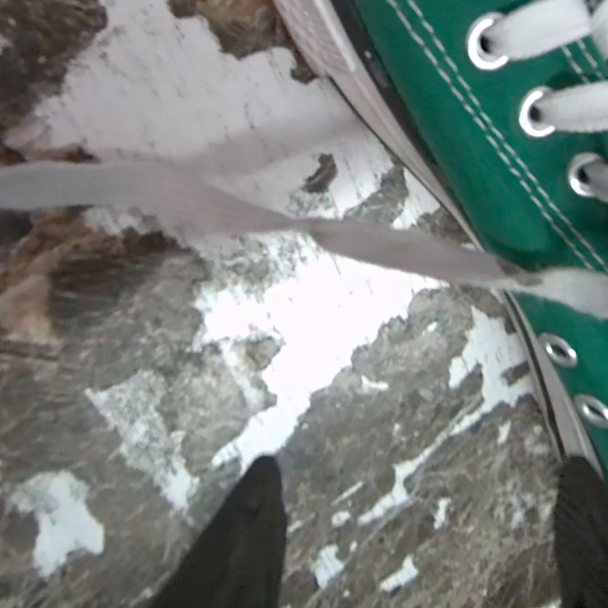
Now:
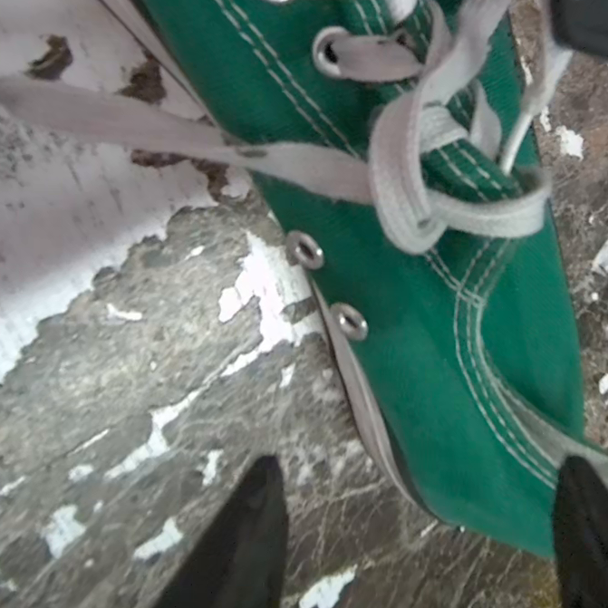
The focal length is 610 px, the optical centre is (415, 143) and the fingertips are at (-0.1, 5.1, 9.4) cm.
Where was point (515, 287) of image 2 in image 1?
out of view
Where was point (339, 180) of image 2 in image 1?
out of view
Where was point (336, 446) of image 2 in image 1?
[544, 494]
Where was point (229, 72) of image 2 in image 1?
[500, 202]
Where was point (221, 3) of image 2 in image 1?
[496, 145]
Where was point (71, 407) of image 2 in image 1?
[334, 464]
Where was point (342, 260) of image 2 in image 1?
[593, 361]
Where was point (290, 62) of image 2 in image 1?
[547, 186]
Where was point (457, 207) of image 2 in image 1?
out of view
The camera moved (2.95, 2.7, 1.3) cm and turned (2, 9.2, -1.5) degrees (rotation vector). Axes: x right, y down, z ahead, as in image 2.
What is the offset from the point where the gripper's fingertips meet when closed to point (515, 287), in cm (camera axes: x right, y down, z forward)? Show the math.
Same point in image 1: out of view, so can't triangulate
Estimated depth ≈ 15.2 cm
Right of the camera ≈ 2.5 cm
Down from the camera ≈ 3.4 cm
From the fingertips = (right, down, depth) - fingertips = (2.5, 3.4, 15.2) - (-0.1, 5.1, 9.4) = (2.6, -1.7, 5.8) cm
Between the fingers? no
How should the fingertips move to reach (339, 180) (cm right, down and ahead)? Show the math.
Same point in image 1: out of view, so can't triangulate
Estimated depth ≈ 10.6 cm
Right of the camera = (x - centre x) · depth / focal length = (339 - 415) · 10.6 / 610 = -1.3 cm
Down from the camera = (y - centre y) · depth / focal length = (180 - 143) · 10.6 / 610 = 0.6 cm
From the fingertips = (right, down, depth) - fingertips = (-1.3, 0.6, 10.6) - (-0.1, 5.1, 9.4) = (-1.2, -4.5, 1.2) cm
Between the fingers? no
